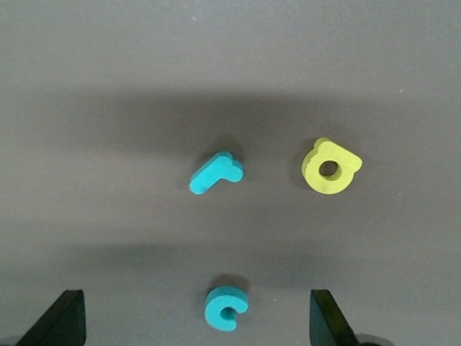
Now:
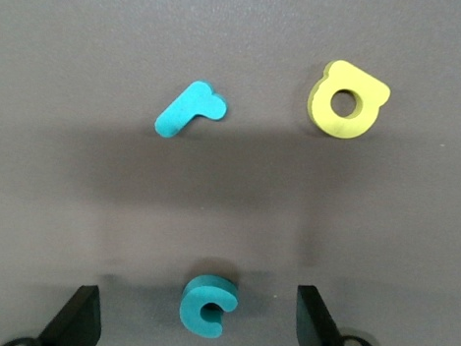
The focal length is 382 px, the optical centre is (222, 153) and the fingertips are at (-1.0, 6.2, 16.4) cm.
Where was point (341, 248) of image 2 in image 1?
[325, 266]
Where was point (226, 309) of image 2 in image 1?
[239, 311]
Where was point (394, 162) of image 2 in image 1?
[365, 208]
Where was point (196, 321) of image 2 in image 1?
[216, 320]
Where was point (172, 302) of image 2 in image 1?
[198, 305]
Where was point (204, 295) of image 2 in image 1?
[223, 302]
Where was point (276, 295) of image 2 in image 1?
[276, 299]
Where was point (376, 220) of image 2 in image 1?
[352, 247]
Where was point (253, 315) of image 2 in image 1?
[259, 313]
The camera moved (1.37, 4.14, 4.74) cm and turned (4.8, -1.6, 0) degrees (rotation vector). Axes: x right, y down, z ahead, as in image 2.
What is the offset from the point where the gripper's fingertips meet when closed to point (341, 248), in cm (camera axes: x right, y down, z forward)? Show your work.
Same point in image 1: (325, 266)
Lens distortion: small
With the camera's turn undone = (325, 266) rotated by (-4.8, 1.6, 0) degrees = (340, 303)
Shift in y = 303 - 248 = 55 px
Pixels from centre = 303 - 153 = 150 px
Depth = (focal length * move down - pixels from centre * move ahead) / shift = (382 * 4.14 - 150 * 4.74) / 55 = (1581.48 - 711) / 55 = 870.48 / 55 = 15.8 cm
Right of the camera = (x - centre x) * depth / focal length = (341 - 222) * 15.8 / 382 = 4.9 cm
Down from the camera = (y - centre y) * depth / focal length = (248 - 153) * 15.8 / 382 = 3.9 cm
From the fingertips = (right, down, depth) - fingertips = (4.9, 3.9, 15.8) - (-1.0, 6.2, 16.4) = (5.9, -2.3, -0.6) cm
Between the fingers? no
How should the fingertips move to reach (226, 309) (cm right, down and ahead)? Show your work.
Same point in image 1: (239, 311)
Lens distortion: small
With the camera's turn undone = (239, 311) rotated by (-4.8, 1.6, 0) degrees = (251, 350)
Shift in y = 350 - 309 = 41 px
Pixels from centre = 350 - 153 = 197 px
Depth = (focal length * move down - pixels from centre * move ahead) / shift = (382 * 4.14 - 197 * 4.74) / 41 = (1581.48 - 933.78) / 41 = 647.7 / 41 = 15.8 cm
Right of the camera = (x - centre x) * depth / focal length = (226 - 222) * 15.8 / 382 = 0.2 cm
Down from the camera = (y - centre y) * depth / focal length = (309 - 153) * 15.8 / 382 = 6.5 cm
From the fingertips = (right, down, depth) - fingertips = (0.2, 6.5, 15.8) - (-1.0, 6.2, 16.4) = (1.2, 0.3, -0.6) cm
Between the fingers? yes
